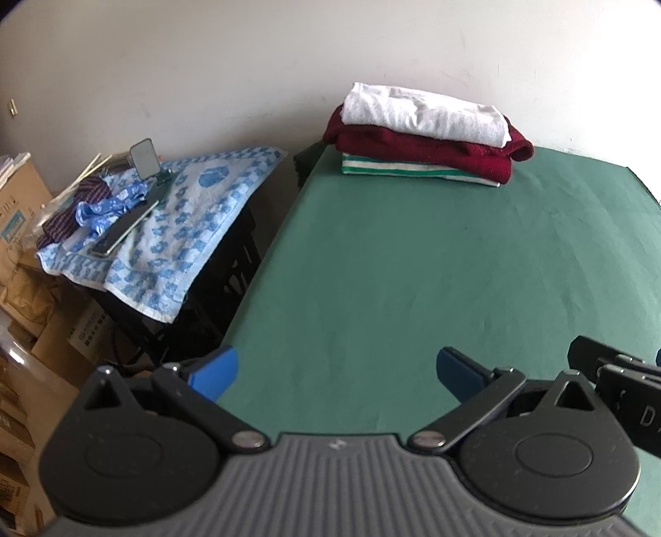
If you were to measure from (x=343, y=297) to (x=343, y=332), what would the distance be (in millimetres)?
44

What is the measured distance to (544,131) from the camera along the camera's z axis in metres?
0.530

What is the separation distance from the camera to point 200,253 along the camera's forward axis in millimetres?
426

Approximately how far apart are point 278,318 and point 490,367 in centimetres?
21.4

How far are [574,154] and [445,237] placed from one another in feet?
1.710

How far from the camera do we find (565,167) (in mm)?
485

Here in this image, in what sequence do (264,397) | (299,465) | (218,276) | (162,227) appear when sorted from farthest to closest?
(218,276) > (162,227) > (264,397) > (299,465)

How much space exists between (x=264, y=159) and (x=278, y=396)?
508 millimetres

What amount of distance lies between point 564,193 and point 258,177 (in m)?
0.583

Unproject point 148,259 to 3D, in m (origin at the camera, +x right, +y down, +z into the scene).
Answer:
(-0.299, -0.022, 0.411)

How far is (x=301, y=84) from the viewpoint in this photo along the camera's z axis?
594mm

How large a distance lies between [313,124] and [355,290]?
1.659 ft

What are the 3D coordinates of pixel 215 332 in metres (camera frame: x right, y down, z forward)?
(-0.286, 0.133, 0.652)

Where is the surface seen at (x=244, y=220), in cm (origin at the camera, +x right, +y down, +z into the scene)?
(-23.5, -13.2, 72.3)

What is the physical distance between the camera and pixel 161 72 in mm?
587

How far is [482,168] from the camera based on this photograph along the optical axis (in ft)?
1.361

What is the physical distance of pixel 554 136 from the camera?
1.733ft

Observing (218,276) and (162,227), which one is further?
(218,276)

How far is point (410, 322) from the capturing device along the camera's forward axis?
29.1cm

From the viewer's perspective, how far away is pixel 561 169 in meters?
0.480

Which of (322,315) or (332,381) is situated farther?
(322,315)

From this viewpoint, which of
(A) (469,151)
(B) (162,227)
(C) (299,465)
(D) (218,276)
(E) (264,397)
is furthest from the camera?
(D) (218,276)
